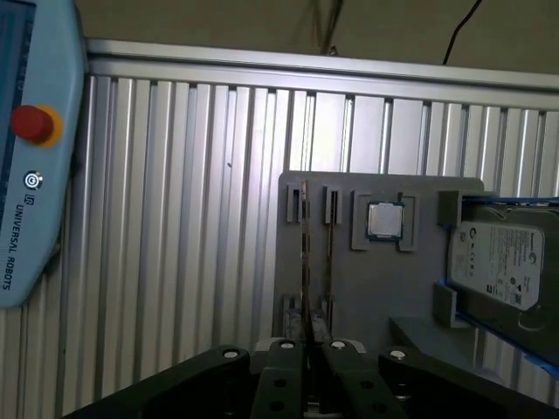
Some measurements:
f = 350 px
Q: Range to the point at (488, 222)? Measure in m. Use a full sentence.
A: The depth of the point at (488, 222) is 0.279 m.
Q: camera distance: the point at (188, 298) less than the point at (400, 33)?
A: yep
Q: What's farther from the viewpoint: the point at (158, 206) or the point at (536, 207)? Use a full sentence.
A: In terms of distance to the camera, between the point at (158, 206) and the point at (536, 207) the larger belongs to the point at (158, 206).
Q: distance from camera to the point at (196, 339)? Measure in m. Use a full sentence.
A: The distance between the lens and the point at (196, 339) is 0.351 m.
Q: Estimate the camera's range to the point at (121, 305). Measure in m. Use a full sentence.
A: The photo places the point at (121, 305) at a depth of 0.351 m.
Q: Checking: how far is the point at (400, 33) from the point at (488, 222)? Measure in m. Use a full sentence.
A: The 3D distance between the point at (400, 33) and the point at (488, 222) comes to 0.849 m.
